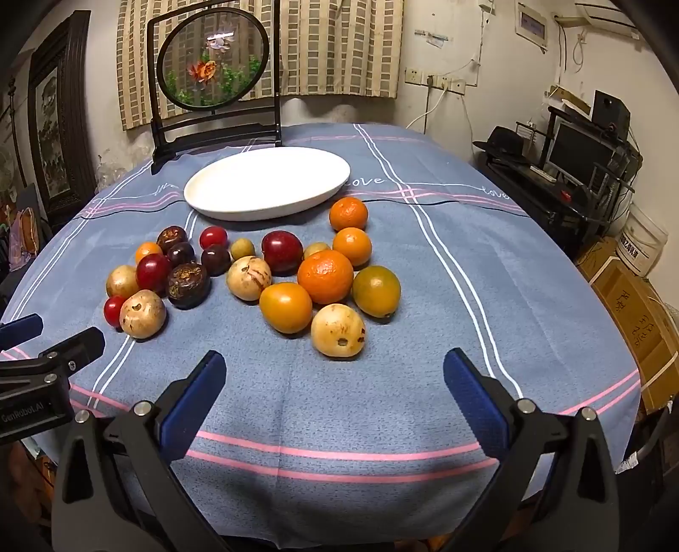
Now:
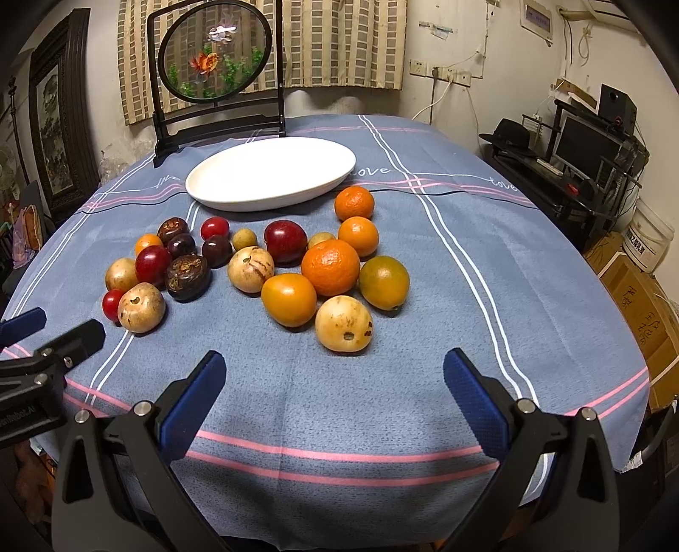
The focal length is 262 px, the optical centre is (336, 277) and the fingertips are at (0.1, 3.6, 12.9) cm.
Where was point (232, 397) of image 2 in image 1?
[232, 400]
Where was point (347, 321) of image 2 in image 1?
[341, 327]
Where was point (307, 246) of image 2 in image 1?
[303, 256]
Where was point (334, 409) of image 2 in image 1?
[329, 411]
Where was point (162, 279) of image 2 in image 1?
[163, 286]
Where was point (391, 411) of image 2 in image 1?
[383, 412]
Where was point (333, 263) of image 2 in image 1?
[328, 273]
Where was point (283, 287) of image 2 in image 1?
[280, 295]
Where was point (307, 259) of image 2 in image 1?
[303, 269]
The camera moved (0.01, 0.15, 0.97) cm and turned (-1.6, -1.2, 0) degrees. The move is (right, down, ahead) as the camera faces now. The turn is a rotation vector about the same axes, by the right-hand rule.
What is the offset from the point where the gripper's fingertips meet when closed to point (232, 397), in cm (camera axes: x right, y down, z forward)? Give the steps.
In image 1: (232, 400)
Lens distortion: too large to triangulate
Depth: about 13.8 cm
Right of the camera: about -6.3 cm
Down from the camera: about 7.3 cm
From the fingertips = (right, down, depth) - fingertips = (-6.3, 7.3, 13.8) - (0.1, 3.6, 12.9) = (-6.4, 3.7, 0.9) cm
Would the fingertips close on that exact spot? no
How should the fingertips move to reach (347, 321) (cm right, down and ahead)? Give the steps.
In image 1: (341, 327)
Lens distortion: small
Without the rotation = (341, 327) rotated by (1.6, 1.2, 0) degrees = (346, 319)
Shift in y = 319 - 321 = -2 px, too small to triangulate
Depth: about 15.6 cm
Right of the camera = (x - centre x) * depth / focal length = (347 - 336) * 15.6 / 262 = 0.7 cm
Down from the camera = (y - centre y) * depth / focal length = (321 - 277) * 15.6 / 262 = 2.6 cm
From the fingertips = (right, down, depth) - fingertips = (0.7, 2.6, 15.6) - (0.1, 3.6, 12.9) = (0.6, -1.0, 2.7) cm
Would the fingertips close on that exact spot? no
